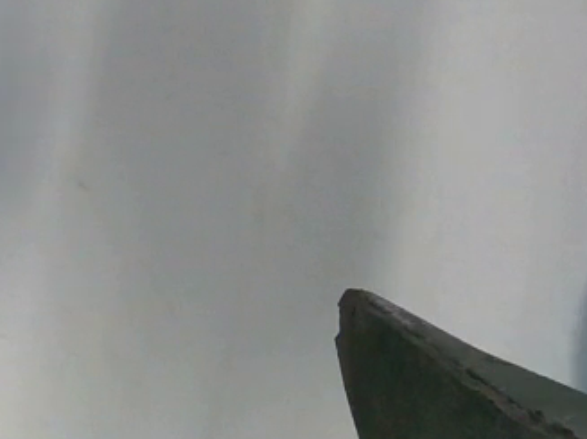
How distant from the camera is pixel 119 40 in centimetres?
27.0

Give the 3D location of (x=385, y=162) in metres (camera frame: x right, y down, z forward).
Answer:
(0.028, -0.019, 0.266)

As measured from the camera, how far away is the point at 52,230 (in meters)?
0.27

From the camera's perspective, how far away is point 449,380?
0.11 meters

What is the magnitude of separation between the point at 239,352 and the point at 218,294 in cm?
2.1

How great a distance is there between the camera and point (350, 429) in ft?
0.88

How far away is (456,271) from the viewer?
0.27 metres

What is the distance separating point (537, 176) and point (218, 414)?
0.424 ft

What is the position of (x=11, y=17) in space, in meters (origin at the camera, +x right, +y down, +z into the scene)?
(-0.104, -0.076, 0.273)

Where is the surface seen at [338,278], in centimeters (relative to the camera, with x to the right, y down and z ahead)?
(1.3, 2.0, 26.7)

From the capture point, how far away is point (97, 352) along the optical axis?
10.72 inches

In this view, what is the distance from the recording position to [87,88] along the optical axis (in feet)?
0.89

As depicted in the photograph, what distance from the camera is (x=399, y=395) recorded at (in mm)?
126

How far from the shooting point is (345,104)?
26.7cm

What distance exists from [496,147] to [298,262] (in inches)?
2.81

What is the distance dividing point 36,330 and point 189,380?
0.195 feet

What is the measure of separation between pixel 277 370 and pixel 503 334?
7.2 cm

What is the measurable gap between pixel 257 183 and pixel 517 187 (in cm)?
8.1
